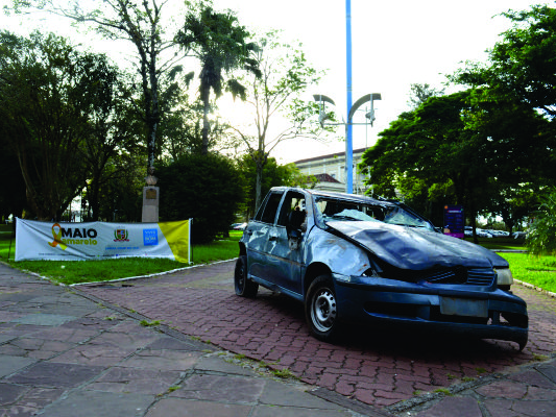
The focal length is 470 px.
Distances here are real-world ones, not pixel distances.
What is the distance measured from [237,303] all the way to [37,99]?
19094mm

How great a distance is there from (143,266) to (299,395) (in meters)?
9.35

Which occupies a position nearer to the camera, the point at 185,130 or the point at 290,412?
the point at 290,412

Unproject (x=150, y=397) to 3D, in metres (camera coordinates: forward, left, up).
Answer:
(3.28, 0.89, -1.33)

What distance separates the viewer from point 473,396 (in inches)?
140

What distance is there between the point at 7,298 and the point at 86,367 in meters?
4.15

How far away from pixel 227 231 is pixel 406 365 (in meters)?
20.6

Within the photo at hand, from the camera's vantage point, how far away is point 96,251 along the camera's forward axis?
12981 mm

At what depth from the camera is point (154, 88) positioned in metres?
18.6

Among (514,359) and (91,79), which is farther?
(91,79)

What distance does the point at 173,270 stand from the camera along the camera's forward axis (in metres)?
12.2

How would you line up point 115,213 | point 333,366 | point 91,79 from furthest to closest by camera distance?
1. point 115,213
2. point 91,79
3. point 333,366

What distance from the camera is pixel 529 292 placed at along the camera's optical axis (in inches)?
391

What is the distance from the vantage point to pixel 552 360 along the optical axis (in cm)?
469

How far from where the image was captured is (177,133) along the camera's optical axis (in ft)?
122

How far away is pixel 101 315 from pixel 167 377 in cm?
288

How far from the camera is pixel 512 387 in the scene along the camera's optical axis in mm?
3812

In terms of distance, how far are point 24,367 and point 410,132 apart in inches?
1317

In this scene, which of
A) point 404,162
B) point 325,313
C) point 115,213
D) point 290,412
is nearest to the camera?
point 290,412

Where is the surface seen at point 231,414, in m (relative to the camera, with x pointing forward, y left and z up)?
(3.02, 0.30, -1.33)

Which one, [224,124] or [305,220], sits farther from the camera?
[224,124]

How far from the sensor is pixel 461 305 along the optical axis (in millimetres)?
4278

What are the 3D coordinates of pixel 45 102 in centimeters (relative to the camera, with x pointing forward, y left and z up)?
(2212, 1108, 504)
